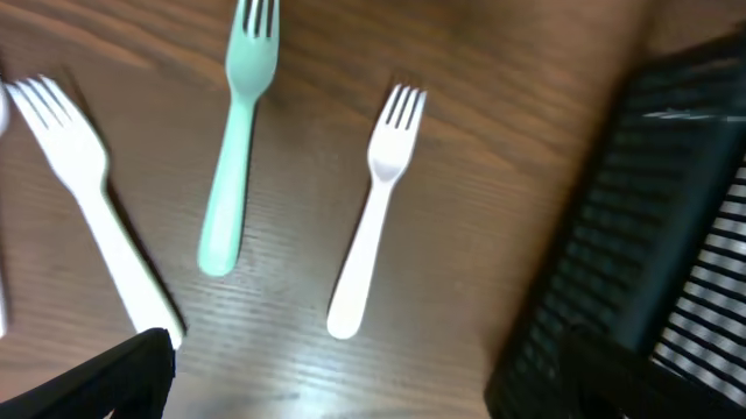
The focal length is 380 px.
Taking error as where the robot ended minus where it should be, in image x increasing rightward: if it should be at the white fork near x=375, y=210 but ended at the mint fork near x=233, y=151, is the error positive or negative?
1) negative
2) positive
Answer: 1) negative
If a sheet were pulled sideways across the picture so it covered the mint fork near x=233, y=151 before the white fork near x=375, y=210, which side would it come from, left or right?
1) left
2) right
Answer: 1) left
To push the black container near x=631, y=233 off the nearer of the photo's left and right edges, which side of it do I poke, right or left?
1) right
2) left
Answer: 2) left
